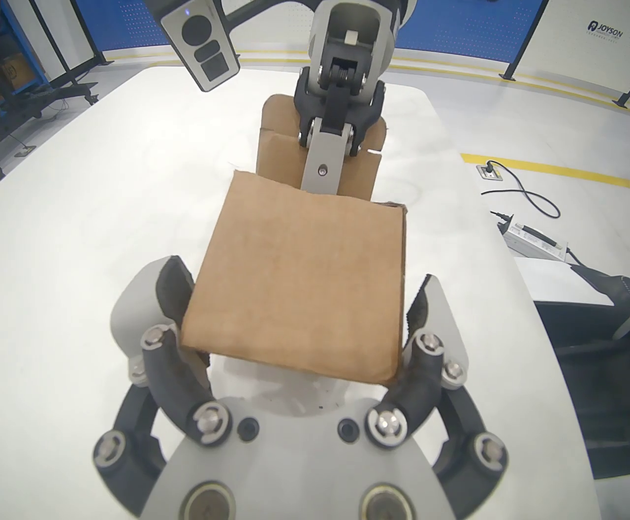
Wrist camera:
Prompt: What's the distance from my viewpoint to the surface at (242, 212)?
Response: ~11.3 cm

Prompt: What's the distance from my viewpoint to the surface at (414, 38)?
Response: ~219.5 cm

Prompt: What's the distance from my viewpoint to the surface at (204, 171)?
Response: ~27.8 cm

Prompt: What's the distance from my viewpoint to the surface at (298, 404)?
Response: ~14.6 cm

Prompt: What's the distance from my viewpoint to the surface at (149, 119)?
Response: ~34.6 cm

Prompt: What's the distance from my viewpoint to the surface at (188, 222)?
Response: ~23.0 cm

